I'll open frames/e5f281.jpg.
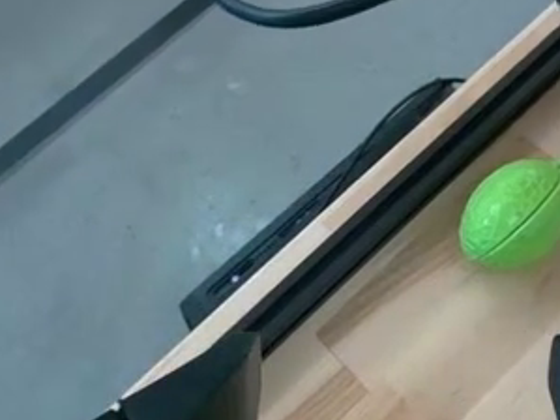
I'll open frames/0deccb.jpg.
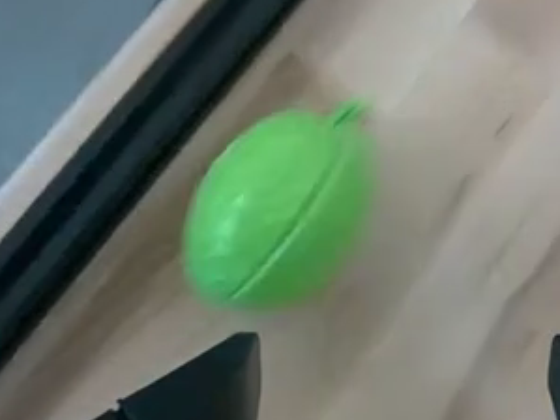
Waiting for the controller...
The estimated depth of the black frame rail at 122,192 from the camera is twenty-one centimetres.
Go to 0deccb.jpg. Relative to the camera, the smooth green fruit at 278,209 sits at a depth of eighteen centimetres.
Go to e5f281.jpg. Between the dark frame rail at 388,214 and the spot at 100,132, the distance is one hundred thirty-two centimetres.
